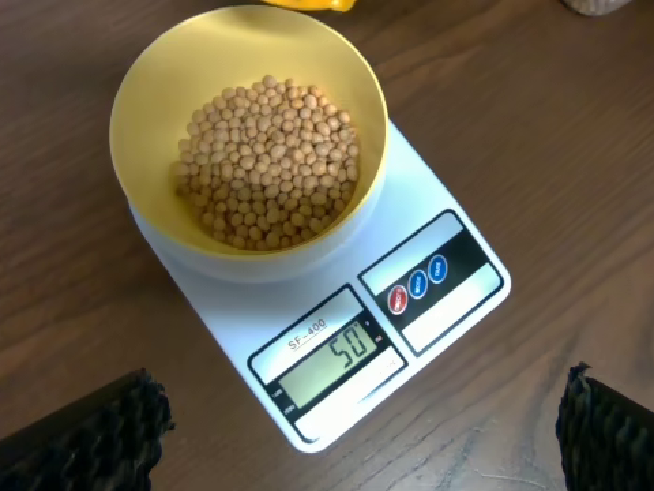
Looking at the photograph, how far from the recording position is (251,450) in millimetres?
243

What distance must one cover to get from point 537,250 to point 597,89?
129 millimetres

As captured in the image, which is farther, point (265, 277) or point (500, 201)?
point (500, 201)

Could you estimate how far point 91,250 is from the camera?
269 millimetres

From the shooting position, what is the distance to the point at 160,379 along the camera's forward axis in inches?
9.91

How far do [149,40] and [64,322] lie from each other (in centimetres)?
18.5

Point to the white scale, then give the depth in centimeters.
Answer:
(453, 317), 24.2 centimeters

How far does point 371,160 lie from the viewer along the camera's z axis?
0.210 metres

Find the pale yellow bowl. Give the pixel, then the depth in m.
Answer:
(147,82), 0.202 m

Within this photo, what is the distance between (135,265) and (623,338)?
0.968 feet

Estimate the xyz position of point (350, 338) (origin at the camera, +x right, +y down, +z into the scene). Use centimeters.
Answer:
(1.3, 5.0, 23.8)

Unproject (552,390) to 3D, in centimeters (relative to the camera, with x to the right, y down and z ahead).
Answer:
(13.2, 8.5, 24.7)

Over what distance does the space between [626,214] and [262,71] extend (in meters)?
0.242

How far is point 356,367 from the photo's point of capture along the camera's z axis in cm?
23.6

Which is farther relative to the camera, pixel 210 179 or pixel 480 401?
pixel 480 401

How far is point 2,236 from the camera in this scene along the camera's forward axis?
27.1 centimetres

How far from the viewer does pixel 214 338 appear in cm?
23.5

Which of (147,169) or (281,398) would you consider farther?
(281,398)

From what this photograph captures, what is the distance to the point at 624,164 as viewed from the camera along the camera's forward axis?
10.99 inches
